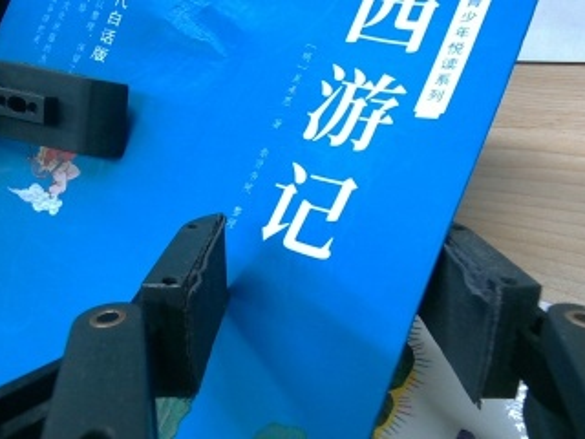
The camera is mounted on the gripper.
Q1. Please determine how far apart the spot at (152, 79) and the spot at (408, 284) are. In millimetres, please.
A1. Approx. 99 millimetres

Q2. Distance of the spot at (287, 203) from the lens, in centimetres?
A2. Approx. 9.7 centimetres

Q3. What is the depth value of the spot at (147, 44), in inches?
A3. Approx. 5.4 inches

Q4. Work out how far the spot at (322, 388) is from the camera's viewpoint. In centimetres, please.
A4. Approx. 8.3 centimetres

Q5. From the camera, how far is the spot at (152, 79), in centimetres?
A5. Approx. 12.5 centimetres

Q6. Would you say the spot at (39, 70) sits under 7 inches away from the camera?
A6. Yes

